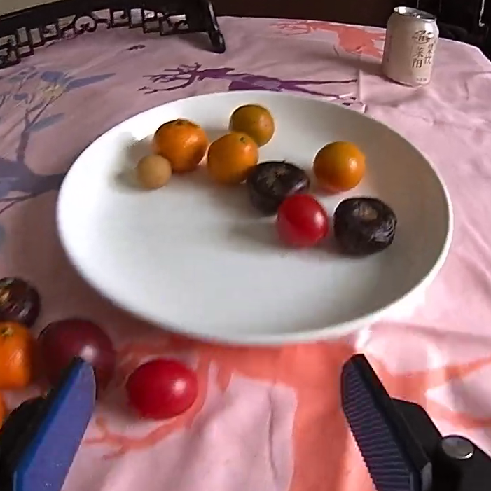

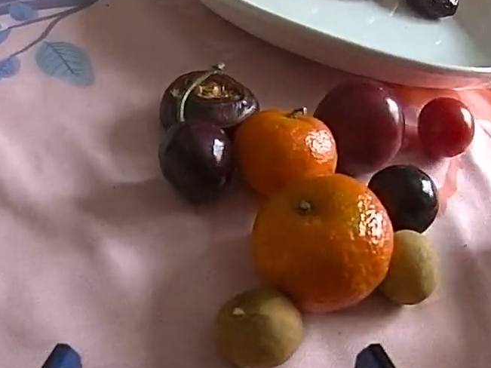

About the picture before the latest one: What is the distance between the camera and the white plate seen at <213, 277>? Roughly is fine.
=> 25 centimetres
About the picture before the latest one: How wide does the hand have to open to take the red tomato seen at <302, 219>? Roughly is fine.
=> 3 centimetres
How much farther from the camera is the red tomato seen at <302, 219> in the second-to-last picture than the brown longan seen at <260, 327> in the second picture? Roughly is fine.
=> 12 centimetres
